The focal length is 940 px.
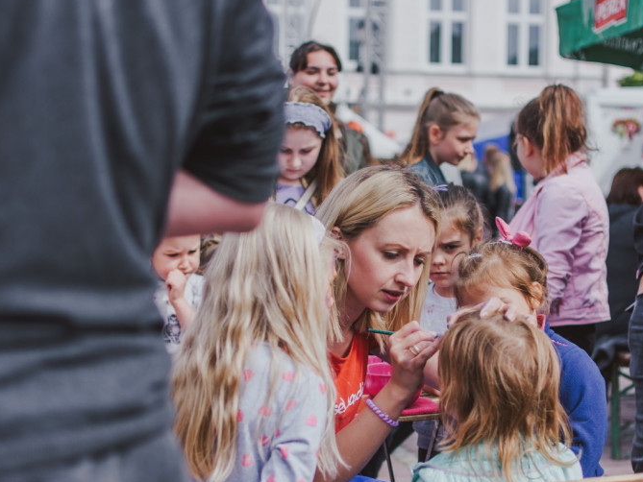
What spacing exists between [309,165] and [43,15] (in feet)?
10.8

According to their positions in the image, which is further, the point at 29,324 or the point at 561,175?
the point at 561,175

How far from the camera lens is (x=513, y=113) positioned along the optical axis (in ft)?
36.2

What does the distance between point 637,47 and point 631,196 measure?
3.08 ft

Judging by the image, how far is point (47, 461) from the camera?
33.0 inches

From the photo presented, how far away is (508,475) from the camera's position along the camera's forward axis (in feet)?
6.50

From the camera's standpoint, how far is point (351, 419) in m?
2.54

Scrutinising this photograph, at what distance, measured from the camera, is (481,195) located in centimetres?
1007

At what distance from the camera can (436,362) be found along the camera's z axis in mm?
2352

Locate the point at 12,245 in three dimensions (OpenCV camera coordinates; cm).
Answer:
(-27, 0, 84)

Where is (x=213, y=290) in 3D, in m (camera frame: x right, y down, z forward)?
(-0.24, 0.11, 2.11)

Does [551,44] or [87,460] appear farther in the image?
[551,44]

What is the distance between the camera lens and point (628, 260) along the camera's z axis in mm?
5504

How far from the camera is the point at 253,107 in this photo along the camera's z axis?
1052 millimetres

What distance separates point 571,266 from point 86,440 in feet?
10.7

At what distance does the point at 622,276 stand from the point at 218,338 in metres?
4.02

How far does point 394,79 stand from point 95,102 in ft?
78.7

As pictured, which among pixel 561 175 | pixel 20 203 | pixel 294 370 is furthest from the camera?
pixel 561 175

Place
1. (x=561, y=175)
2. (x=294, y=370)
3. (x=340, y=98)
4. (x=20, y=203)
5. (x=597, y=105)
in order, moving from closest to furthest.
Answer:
(x=20, y=203), (x=294, y=370), (x=561, y=175), (x=597, y=105), (x=340, y=98)

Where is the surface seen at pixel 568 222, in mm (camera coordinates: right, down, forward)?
(1016, -77, 3846)

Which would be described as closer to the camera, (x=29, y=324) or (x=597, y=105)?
(x=29, y=324)

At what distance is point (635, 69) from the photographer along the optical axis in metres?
6.37

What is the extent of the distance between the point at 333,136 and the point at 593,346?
1455 millimetres
